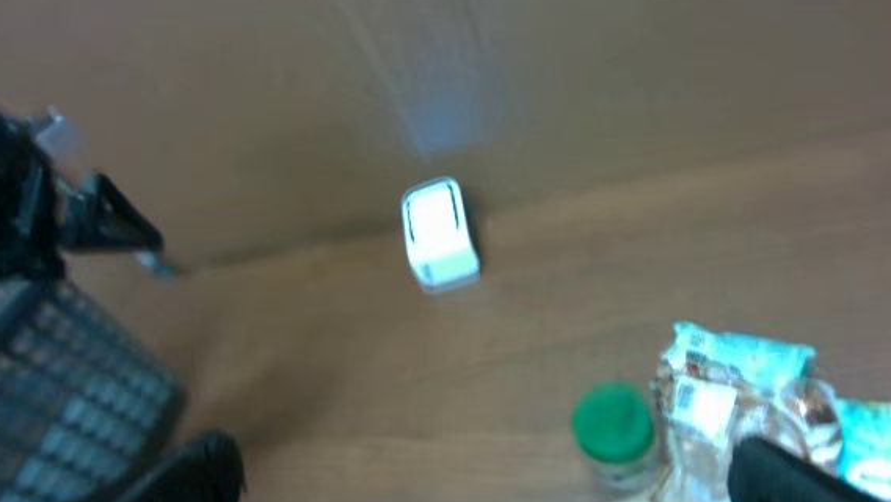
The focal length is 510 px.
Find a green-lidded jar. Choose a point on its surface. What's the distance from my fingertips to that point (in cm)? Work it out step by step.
Where the fingertips would meet: at (487, 457), depth ~ 9.5 cm
Green-lidded jar: at (612, 416), depth ~ 41.1 cm
Forward = object depth - fingertip depth = 41.1 - 9.5 = 31.6 cm
Right of the fingertips ~ 10.1 cm
Down from the fingertips ~ 8.3 cm
Distance = sqrt(forward**2 + right**2 + down**2) = sqrt(31.6**2 + 10.1**2 + 8.3**2) = 34.2 cm
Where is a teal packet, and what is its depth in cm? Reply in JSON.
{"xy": [877, 466], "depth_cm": 37.0}
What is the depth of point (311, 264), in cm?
88.1
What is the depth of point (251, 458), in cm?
63.4
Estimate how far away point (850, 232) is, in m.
0.538
